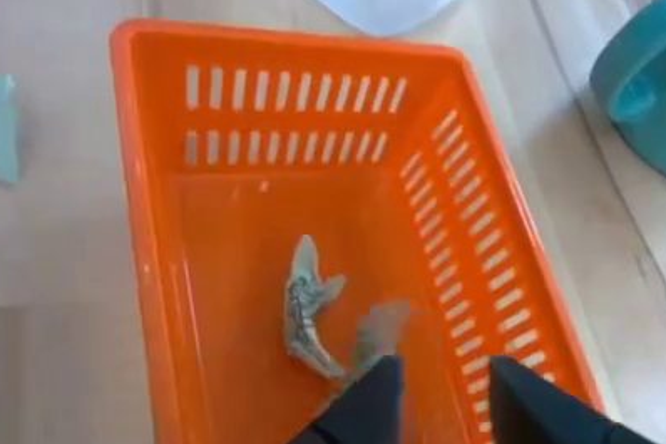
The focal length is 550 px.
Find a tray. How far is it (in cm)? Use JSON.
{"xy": [427, 195], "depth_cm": 21.0}
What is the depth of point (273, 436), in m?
0.168
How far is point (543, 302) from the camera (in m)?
0.164
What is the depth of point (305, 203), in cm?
20.8
